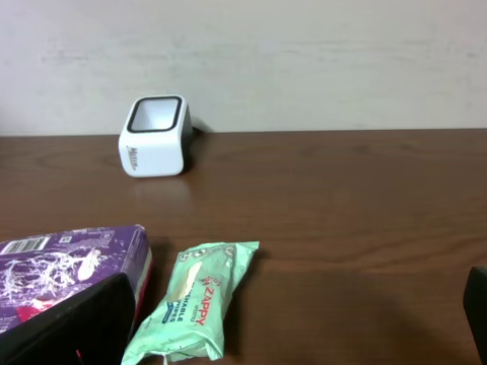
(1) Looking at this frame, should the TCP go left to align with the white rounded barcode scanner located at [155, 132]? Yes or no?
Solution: yes
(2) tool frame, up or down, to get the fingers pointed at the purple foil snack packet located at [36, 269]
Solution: down
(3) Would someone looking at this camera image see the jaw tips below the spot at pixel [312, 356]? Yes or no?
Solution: no
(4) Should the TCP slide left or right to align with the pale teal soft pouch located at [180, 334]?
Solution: left
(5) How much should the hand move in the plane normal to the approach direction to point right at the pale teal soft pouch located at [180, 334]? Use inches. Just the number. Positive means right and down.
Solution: [-3.1, 4.6]
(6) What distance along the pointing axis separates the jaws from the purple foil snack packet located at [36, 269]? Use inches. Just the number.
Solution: 4.9
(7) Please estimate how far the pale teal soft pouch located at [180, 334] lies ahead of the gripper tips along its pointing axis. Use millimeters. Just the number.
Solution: 87
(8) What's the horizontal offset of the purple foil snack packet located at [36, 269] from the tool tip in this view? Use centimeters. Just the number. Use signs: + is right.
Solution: -19.7
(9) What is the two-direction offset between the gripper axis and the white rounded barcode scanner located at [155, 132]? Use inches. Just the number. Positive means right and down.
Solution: [-7.6, 2.2]
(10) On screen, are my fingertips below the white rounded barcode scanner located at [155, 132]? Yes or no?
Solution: yes
